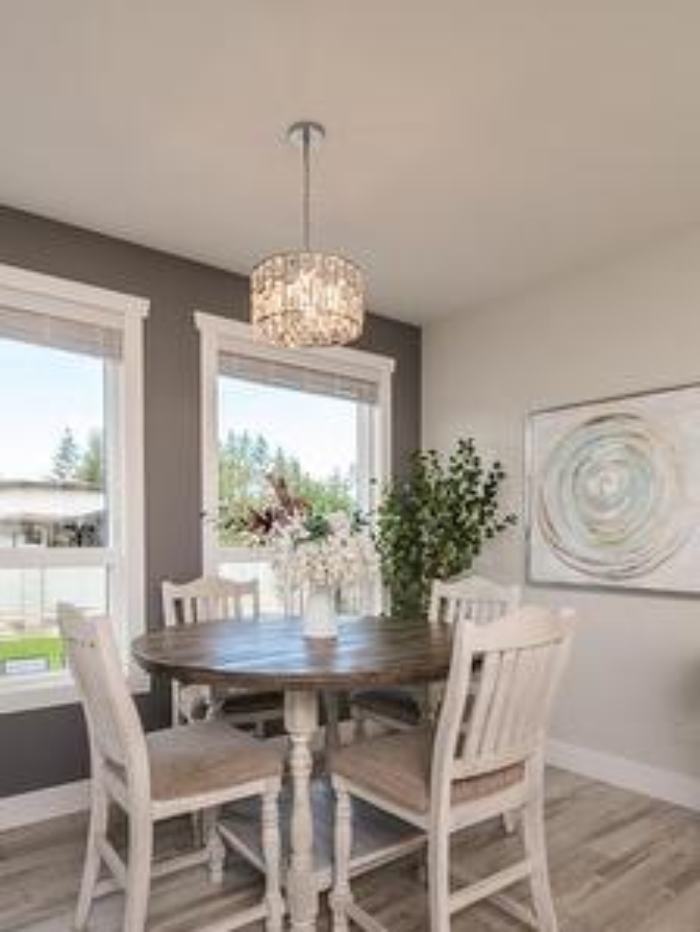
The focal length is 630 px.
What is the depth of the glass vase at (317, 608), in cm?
219.9
